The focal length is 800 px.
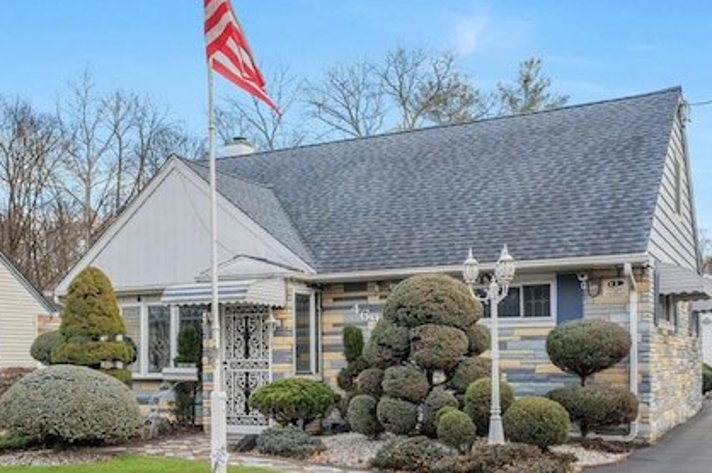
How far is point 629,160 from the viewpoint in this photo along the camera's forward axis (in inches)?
587

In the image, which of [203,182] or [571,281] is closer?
[571,281]

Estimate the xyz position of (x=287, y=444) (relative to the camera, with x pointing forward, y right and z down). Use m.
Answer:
(11.71, -1.01, 3.04)

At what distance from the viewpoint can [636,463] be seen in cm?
1120

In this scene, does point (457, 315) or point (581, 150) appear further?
point (581, 150)

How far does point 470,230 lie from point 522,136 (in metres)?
3.48

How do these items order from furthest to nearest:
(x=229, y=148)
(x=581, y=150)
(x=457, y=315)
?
(x=229, y=148), (x=581, y=150), (x=457, y=315)

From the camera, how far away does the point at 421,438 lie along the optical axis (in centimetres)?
1110

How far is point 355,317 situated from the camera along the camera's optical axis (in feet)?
49.4

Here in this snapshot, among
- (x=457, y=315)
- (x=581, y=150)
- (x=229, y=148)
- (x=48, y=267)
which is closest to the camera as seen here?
(x=457, y=315)

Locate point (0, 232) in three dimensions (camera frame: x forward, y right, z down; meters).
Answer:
(33.72, -15.10, -0.18)

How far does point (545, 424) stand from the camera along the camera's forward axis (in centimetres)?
1075

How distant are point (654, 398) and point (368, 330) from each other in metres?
4.98

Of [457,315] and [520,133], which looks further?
[520,133]

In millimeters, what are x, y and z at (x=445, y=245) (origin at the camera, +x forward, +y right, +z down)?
(14787, 1636, 170)

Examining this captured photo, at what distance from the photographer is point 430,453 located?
33.9 feet

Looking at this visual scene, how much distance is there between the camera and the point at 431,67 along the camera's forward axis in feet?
116

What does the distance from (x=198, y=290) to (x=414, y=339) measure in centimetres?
455

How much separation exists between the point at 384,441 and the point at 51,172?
2728 cm

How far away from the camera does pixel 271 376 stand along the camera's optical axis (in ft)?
47.6

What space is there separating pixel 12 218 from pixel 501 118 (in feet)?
77.5

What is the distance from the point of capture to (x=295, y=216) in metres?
17.4

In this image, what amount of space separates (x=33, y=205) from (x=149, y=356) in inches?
822
